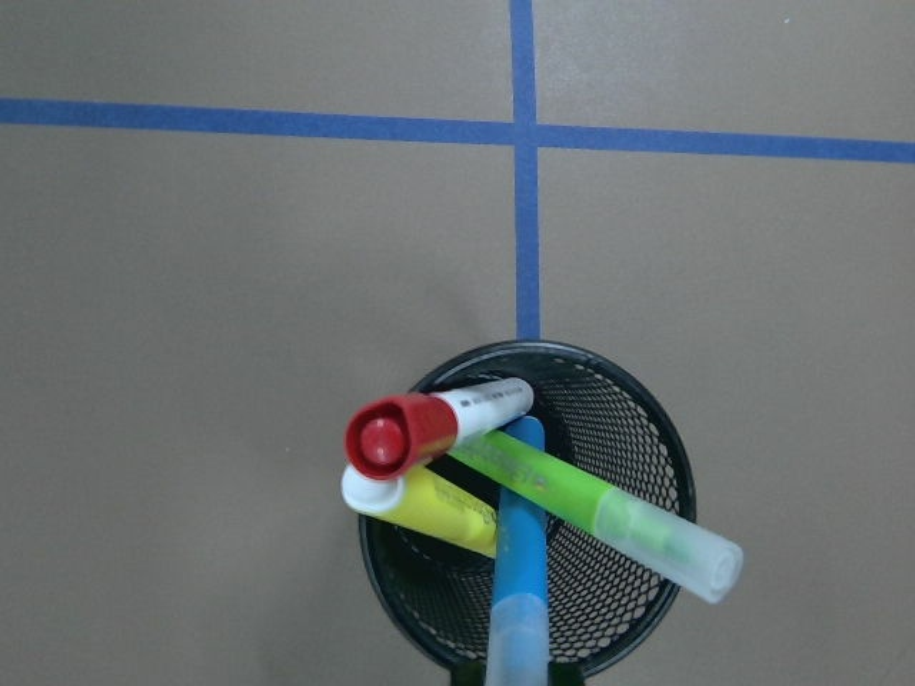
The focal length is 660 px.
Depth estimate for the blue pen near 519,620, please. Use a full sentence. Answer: The blue pen near 519,620 has a depth from the camera of 0.148 meters.
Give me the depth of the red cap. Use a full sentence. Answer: Measured from the camera, the red cap is 0.135 meters away.
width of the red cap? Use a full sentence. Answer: For the red cap, the width is 0.014 meters.
